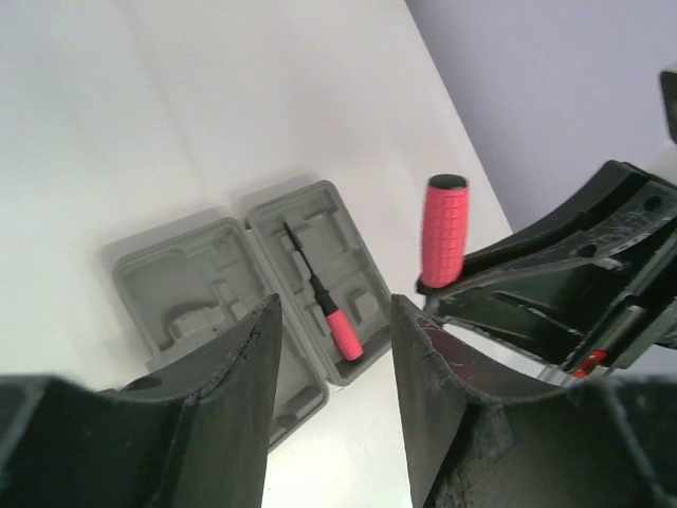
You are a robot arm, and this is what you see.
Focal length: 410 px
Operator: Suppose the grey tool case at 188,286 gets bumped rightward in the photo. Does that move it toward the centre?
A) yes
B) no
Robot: A)
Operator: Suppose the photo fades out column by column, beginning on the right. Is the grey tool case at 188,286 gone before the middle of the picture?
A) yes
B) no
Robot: B)
